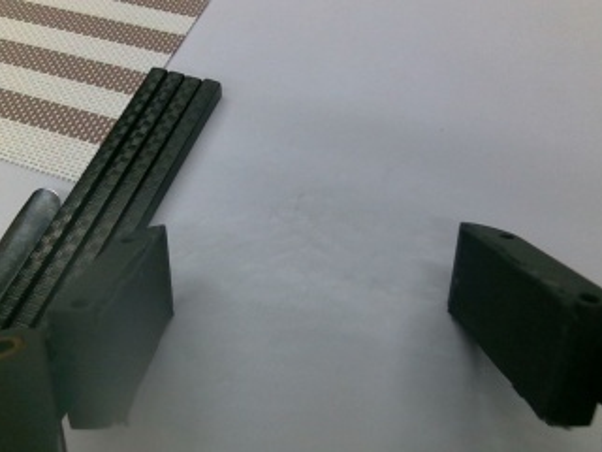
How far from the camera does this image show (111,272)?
2.41 inches

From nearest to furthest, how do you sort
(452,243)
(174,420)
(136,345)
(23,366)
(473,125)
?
(23,366) → (136,345) → (174,420) → (452,243) → (473,125)

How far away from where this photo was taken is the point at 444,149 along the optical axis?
13.2 centimetres

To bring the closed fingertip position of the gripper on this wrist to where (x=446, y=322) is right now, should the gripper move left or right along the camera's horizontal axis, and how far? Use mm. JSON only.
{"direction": "right", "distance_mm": 35}

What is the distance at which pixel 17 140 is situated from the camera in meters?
0.125

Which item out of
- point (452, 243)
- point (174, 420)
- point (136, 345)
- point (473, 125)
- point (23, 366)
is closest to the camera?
point (23, 366)

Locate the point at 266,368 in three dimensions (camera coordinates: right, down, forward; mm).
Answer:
(-8, 34, 97)

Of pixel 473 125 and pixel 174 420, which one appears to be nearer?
pixel 174 420

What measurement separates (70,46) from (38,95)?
0.084 ft

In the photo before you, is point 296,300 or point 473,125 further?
point 473,125

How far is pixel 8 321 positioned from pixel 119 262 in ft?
0.180

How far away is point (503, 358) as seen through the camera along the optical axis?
7.8cm

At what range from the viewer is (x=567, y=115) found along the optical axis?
142 mm

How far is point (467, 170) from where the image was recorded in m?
0.129

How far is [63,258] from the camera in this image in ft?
0.338

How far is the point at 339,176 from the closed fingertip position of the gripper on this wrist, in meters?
0.026

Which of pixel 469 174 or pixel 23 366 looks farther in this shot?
pixel 469 174

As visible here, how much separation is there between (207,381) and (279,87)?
3.84 inches

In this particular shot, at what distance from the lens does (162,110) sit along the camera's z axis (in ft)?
0.419

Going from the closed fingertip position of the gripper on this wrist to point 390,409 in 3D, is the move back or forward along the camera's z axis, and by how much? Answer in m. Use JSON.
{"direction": "back", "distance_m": 0.018}

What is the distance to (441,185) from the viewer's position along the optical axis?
12.6 centimetres

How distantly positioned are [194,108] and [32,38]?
0.258ft

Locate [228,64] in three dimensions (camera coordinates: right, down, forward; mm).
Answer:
(-26, -58, 146)

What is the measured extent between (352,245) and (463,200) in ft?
0.122

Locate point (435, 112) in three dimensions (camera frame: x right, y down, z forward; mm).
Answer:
(45, -38, 140)

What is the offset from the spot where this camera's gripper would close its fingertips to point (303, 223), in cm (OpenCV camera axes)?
(-0.1, -0.7, 0.4)

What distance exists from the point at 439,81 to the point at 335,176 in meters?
0.057
